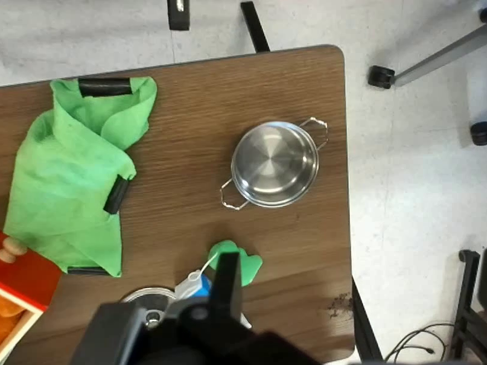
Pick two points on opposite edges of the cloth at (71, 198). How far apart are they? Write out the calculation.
Real size: about 21.6 cm
Opposite edges: (58, 266), (95, 78)
Size in the image = sqrt((95 - 58)^2 + (266 - 78)^2) = 192 px
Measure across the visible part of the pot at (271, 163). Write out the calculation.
Real size: about 9.9 cm
Opposite edges: (234, 150), (315, 178)
Size in the image = sqrt((315 - 234)^2 + (178 - 150)^2) = 86 px
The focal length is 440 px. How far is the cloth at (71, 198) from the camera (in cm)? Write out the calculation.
Depth = focal length * real size / size in the image = 440 * 21.6 / 192 = 49.5 cm
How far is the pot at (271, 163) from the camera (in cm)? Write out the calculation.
Depth = focal length * real size / size in the image = 440 * 9.9 / 86 = 50.7 cm
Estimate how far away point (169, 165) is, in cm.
49.5
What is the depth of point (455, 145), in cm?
133.7
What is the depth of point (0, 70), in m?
1.016
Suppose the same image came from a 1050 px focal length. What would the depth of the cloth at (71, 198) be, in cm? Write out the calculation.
Depth = focal length * real size / size in the image = 1050 * 21.6 / 192 = 118.1 cm
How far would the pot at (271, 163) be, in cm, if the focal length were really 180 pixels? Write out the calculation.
Depth = focal length * real size / size in the image = 180 * 9.9 / 86 = 20.7 cm
